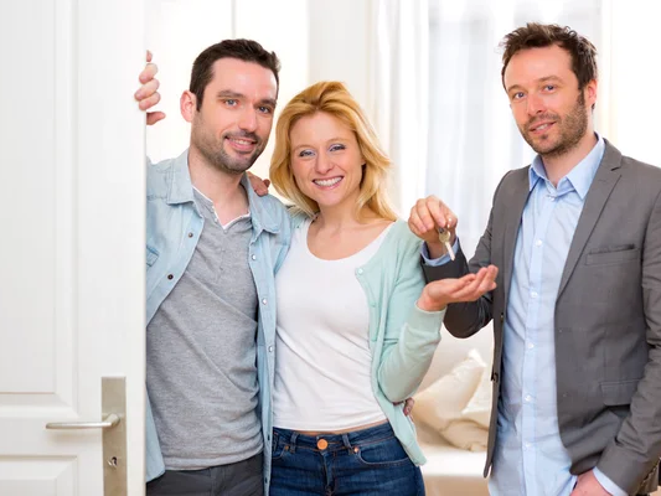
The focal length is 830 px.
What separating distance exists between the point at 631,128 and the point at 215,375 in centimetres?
331

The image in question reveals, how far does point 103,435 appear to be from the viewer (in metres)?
1.69

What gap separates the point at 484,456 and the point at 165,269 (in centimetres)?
190

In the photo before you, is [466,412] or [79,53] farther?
[466,412]

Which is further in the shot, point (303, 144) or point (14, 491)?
point (303, 144)

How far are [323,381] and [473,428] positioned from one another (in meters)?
1.68

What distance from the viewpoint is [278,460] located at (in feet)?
6.30

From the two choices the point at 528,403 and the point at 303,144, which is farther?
the point at 303,144

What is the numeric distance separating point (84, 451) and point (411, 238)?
2.90 feet

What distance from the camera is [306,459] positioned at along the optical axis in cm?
189

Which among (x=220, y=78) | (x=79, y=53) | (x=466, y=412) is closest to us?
(x=79, y=53)

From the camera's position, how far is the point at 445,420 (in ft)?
11.3

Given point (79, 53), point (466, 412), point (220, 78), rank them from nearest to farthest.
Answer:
point (79, 53), point (220, 78), point (466, 412)

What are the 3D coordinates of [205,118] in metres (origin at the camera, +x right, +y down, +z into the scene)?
(-0.30, -0.31, 2.00)

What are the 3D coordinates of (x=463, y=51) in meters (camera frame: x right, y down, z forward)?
(0.73, -1.08, 4.50)

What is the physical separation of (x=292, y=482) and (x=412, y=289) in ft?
1.74

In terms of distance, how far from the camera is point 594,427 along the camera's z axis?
167 cm

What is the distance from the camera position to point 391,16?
4479 millimetres

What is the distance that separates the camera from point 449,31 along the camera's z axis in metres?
4.50

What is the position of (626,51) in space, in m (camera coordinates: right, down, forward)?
(1.57, -1.04, 4.36)

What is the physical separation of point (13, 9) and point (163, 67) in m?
1.62

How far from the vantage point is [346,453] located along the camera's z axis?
1.88m

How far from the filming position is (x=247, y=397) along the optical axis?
189 centimetres
